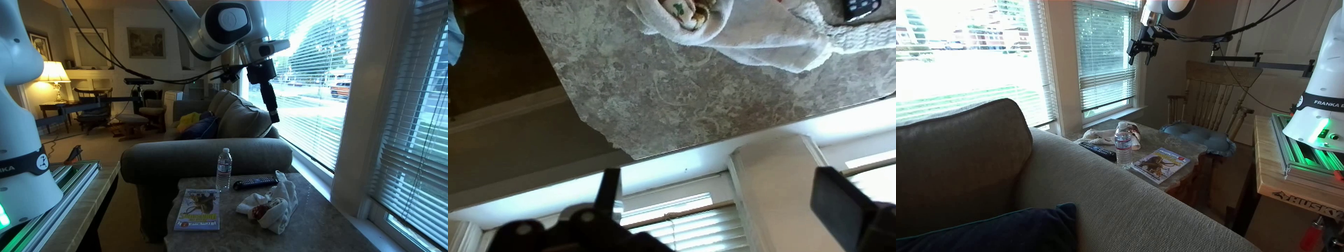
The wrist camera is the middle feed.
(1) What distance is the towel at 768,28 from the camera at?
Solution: 476 millimetres
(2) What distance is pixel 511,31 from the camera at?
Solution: 1030 millimetres
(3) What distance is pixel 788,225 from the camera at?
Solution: 612 millimetres
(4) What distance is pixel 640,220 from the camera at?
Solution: 780 millimetres
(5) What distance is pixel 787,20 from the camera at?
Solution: 475 millimetres
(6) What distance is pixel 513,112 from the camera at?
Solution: 1126 millimetres
